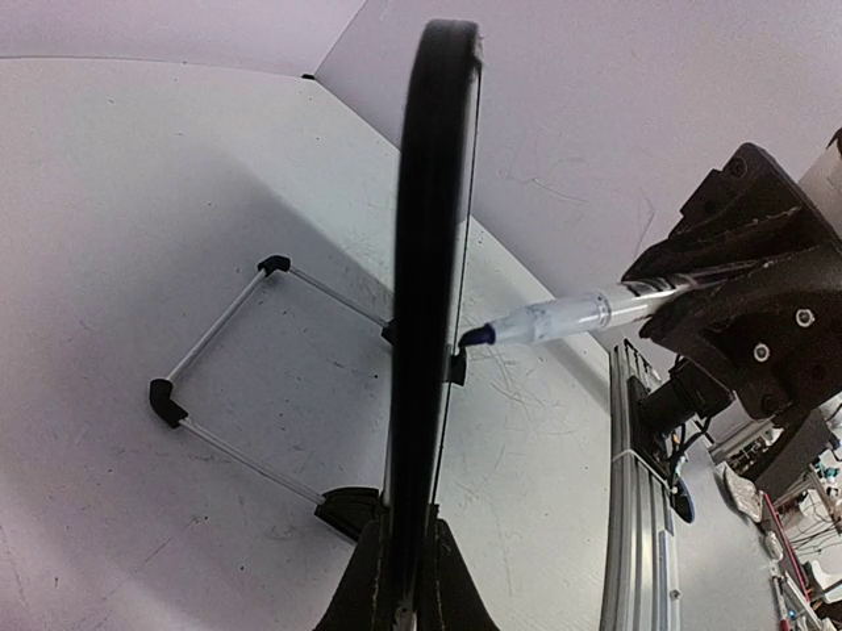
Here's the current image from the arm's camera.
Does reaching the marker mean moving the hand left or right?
I'm going with right.

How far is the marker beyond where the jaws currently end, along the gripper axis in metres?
0.027 m.

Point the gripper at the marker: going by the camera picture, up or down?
Up in the wrist-cam view.

